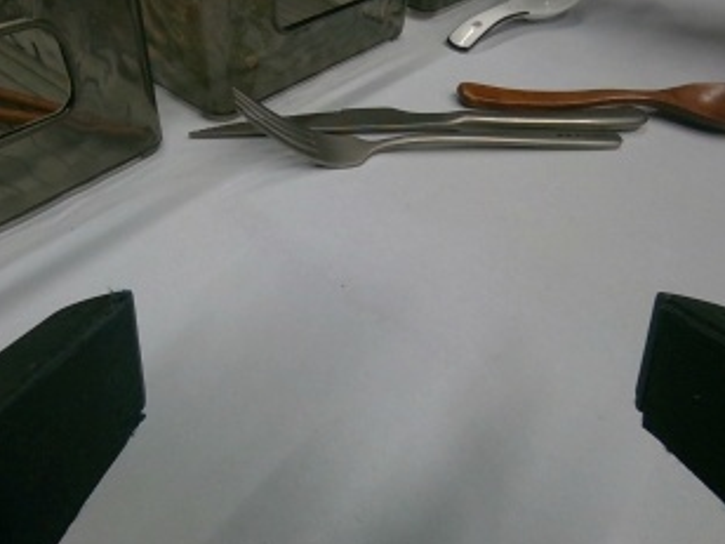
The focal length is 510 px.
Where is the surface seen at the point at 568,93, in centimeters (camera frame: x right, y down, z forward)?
(10.9, -9.5, 27.5)

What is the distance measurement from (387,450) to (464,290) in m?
0.067

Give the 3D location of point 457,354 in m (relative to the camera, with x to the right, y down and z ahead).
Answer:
(0.030, 0.026, 0.165)

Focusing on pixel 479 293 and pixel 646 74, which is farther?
pixel 646 74

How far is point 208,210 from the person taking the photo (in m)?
0.192

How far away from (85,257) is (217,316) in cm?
5.2

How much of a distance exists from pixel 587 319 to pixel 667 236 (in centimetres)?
6.9

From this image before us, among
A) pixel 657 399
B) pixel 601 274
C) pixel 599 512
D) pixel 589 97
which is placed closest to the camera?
pixel 657 399

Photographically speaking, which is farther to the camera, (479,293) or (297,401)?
(479,293)

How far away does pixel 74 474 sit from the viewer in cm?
6.6

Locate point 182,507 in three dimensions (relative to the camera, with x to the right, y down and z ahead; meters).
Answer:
(-0.044, 0.058, 0.123)

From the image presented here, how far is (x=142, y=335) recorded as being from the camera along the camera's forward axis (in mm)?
153

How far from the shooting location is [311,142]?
0.220 meters

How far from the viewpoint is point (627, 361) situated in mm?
172

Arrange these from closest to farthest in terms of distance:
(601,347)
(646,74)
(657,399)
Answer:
(657,399) → (601,347) → (646,74)

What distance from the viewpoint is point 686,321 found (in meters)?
0.077

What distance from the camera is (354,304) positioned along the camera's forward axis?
172 mm

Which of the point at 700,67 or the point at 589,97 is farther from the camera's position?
the point at 700,67

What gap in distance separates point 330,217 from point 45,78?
0.495 feet

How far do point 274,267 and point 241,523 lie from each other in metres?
0.084

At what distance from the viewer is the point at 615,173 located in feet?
0.799

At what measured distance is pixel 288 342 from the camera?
15.9 centimetres

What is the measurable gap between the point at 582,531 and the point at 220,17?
214 mm
